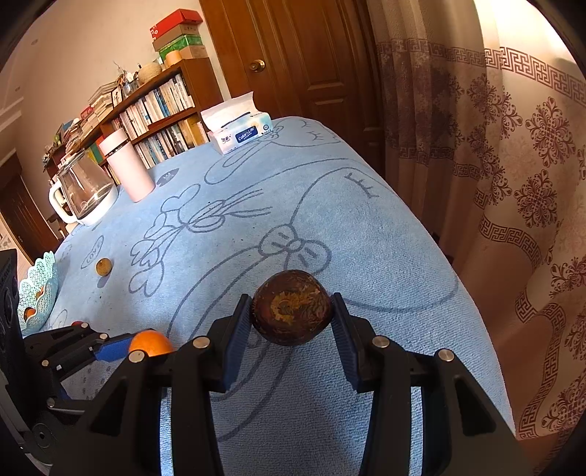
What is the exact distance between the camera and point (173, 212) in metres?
0.303

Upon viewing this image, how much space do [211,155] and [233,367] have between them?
1.502 feet

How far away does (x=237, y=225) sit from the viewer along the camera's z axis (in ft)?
0.794

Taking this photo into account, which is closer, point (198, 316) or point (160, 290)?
point (198, 316)

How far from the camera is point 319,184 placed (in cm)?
25.7

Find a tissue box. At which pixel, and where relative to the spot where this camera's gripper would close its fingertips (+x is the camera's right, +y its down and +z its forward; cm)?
(239, 134), offset (-10.7, -25.4, 28.7)

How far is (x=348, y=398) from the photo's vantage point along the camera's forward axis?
0.321 feet

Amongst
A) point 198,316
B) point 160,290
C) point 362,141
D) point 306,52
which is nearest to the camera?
point 198,316

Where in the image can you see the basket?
(38, 289)

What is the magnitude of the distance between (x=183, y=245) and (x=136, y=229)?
14.8cm

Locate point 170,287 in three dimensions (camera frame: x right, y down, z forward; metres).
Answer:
(-0.121, 0.047, 0.198)

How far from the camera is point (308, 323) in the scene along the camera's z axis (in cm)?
10.1

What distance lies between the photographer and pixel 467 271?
49.0cm

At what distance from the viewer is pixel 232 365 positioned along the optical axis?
7.4 centimetres

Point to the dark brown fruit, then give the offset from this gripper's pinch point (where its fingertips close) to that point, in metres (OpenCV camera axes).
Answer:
[291, 308], offset (-0.001, -0.005, -0.026)

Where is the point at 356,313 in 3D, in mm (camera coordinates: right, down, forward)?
(43, 48, 137)

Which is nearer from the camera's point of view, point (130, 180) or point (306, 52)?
point (130, 180)

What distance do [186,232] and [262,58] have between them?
107.3cm

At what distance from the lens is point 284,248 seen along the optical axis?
0.656ft

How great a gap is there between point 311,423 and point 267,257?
13.8 cm
